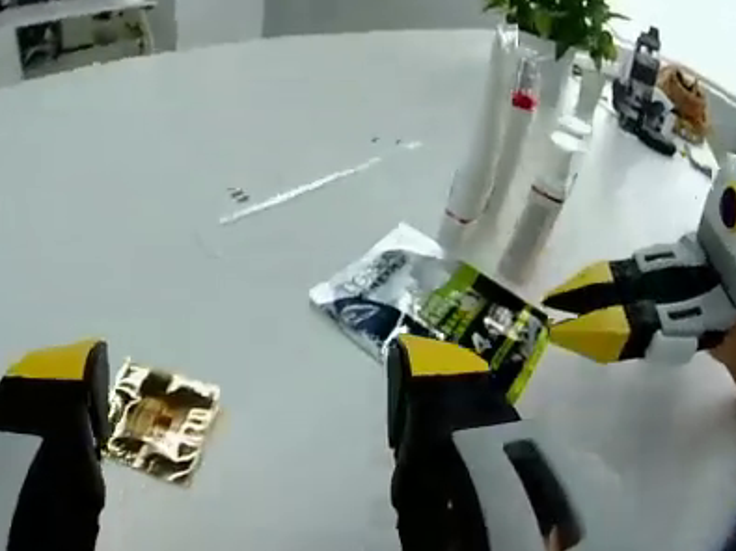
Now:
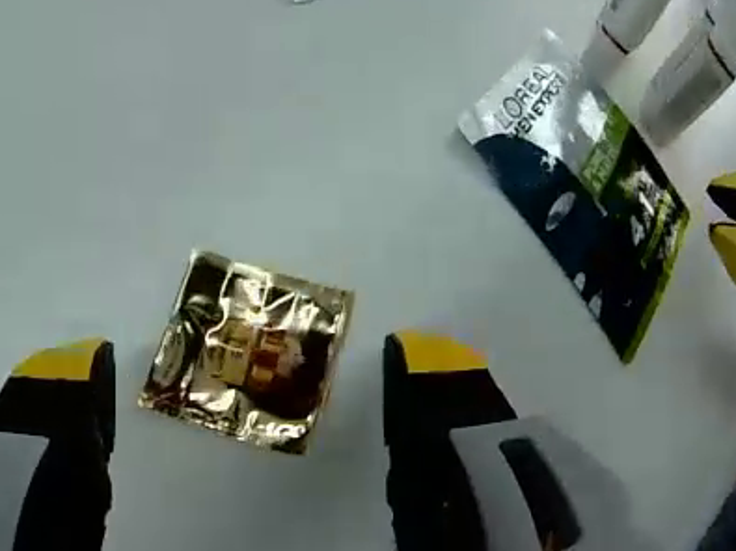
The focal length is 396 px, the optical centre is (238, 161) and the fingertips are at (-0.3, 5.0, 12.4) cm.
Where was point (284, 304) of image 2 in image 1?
[179, 390]
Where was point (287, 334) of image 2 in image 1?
[179, 409]
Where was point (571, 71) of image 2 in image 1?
[421, 248]
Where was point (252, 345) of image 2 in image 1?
[156, 414]
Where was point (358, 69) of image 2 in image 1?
[248, 266]
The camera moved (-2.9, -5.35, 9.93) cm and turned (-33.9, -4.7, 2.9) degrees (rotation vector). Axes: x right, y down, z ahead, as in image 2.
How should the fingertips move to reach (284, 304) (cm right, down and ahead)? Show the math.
In image 1: (179, 390)
Lens distortion: too large to triangulate
Depth ~ 14.1 cm
Right of the camera ~ 1.7 cm
Down from the camera ~ 5.4 cm
Offset = (right, down, depth) - fingertips = (1.7, 5.4, 14.1) - (-0.3, 5.0, 12.4) = (2.0, 0.4, 1.7) cm
Would the fingertips close on that exact spot? no
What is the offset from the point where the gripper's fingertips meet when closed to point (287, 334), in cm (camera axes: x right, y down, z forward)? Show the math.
In image 1: (179, 409)
Lens distortion: too large to triangulate
Depth ~ 13.6 cm
Right of the camera ~ 1.8 cm
Down from the camera ~ 6.4 cm
Offset = (right, down, depth) - fingertips = (1.8, 6.4, 13.6) - (-0.3, 5.0, 12.4) = (2.1, 1.4, 1.2) cm
Would the fingertips close on that exact spot? maybe
